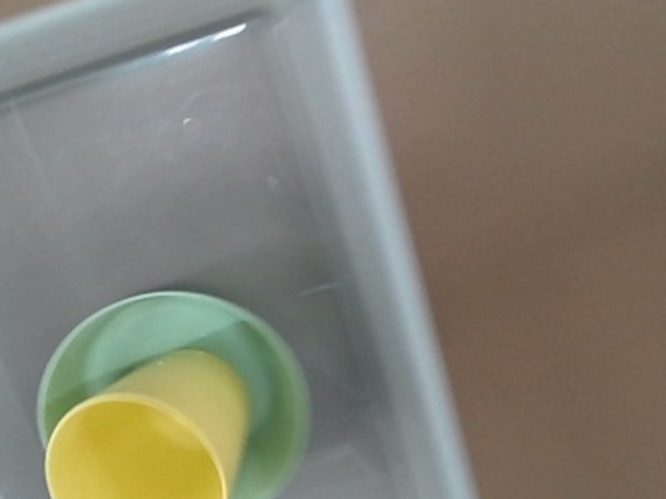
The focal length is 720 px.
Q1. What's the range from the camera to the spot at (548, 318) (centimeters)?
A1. That's 38.5 centimeters.

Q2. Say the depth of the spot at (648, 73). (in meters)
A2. I'd estimate 0.363 meters.

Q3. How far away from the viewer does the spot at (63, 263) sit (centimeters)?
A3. Somewhere near 34.0 centimeters.

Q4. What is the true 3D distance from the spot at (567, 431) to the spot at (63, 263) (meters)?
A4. It comes to 0.282 meters.

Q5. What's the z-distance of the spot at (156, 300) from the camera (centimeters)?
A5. Around 35.0 centimeters.

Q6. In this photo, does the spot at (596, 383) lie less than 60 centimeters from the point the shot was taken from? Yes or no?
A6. Yes

